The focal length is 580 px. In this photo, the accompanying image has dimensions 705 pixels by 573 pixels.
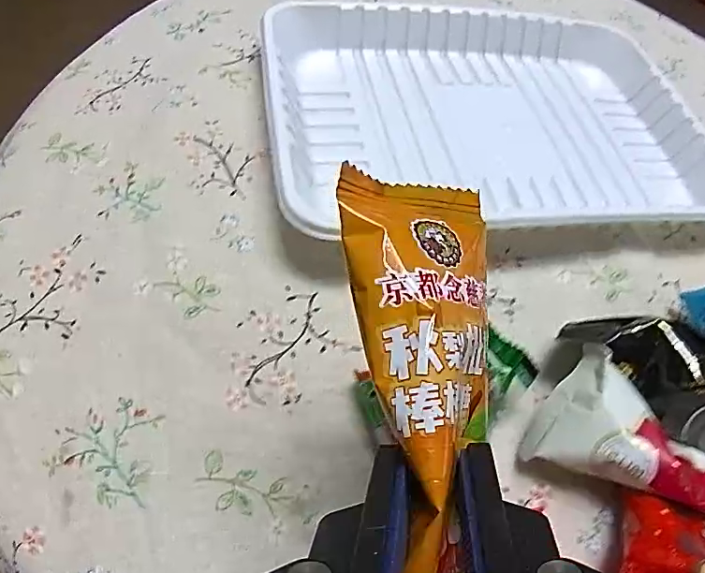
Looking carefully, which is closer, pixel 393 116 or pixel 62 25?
pixel 393 116

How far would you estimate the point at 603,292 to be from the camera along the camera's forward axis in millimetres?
267

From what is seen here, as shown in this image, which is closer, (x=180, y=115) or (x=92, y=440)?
(x=92, y=440)

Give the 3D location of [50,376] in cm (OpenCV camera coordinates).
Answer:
(-12.4, 3.4, 21.0)

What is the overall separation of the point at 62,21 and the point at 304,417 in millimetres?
1411

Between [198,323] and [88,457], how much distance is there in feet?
0.233

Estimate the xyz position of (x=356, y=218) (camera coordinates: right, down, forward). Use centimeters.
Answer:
(0.1, -1.4, 12.0)

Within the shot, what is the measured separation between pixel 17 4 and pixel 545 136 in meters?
1.551

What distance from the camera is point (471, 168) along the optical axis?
0.306 meters

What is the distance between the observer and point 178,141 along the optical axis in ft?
0.959

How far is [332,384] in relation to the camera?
225mm

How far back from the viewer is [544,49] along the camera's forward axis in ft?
1.252

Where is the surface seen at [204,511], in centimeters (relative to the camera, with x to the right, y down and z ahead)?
(-5.4, 7.8, 19.0)

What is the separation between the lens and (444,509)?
9.9cm

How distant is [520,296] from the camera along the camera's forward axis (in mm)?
261

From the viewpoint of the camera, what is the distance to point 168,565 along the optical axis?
0.177 m

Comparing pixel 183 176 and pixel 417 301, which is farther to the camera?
pixel 183 176

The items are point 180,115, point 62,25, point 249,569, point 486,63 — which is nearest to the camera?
point 249,569

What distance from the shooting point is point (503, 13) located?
0.363 metres

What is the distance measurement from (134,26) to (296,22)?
11.8cm

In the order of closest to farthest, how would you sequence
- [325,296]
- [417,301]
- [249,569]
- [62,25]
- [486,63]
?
[417,301] < [249,569] < [325,296] < [486,63] < [62,25]

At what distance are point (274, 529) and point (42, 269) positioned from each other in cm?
15.6

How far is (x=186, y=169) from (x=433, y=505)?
229 millimetres
